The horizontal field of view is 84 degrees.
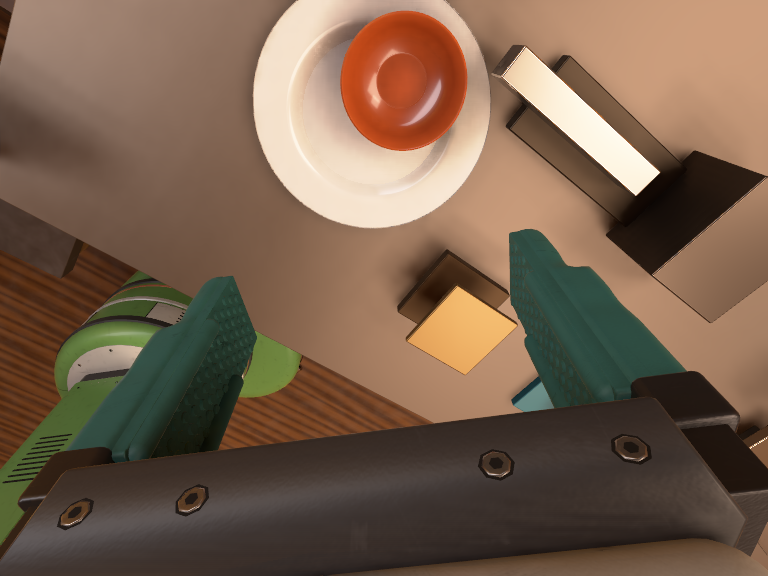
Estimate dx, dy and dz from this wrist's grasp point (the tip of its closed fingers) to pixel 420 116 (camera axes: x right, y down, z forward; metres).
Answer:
(0.039, -0.167, 0.264)

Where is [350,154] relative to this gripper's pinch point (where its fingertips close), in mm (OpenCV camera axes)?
(-32, -139, 294)

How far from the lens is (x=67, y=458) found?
0.08 m

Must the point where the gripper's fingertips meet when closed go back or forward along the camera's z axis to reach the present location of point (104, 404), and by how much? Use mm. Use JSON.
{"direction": "back", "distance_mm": 55}

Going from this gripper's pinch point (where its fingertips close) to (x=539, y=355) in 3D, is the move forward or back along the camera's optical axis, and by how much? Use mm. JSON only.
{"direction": "back", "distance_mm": 31}

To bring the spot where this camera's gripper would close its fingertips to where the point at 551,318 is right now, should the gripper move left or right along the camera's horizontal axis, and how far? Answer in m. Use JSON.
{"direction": "right", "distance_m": 0.043}

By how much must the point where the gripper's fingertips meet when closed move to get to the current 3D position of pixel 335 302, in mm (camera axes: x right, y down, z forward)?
(-58, 18, 393)

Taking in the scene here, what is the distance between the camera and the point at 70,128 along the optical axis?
1.433ft

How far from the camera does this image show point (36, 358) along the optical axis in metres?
1.55

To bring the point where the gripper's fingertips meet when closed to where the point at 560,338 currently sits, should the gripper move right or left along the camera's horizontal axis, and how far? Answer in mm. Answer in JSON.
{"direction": "right", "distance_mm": 43}

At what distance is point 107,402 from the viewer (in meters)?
0.10

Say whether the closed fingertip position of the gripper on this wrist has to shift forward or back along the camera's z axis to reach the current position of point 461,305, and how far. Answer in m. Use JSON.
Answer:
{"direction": "forward", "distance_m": 0.306}

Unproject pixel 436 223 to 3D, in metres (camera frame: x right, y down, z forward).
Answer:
(0.060, -0.074, 0.493)

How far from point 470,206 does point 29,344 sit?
1.73 metres

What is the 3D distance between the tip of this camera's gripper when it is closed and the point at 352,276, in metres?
0.38

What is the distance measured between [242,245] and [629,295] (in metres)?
0.48

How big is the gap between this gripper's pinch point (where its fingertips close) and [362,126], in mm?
284

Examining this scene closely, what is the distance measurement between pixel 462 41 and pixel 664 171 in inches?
9.87

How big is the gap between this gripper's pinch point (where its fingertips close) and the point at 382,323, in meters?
0.41

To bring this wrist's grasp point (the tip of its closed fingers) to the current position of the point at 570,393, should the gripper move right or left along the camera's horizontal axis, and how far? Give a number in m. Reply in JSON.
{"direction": "right", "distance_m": 0.049}
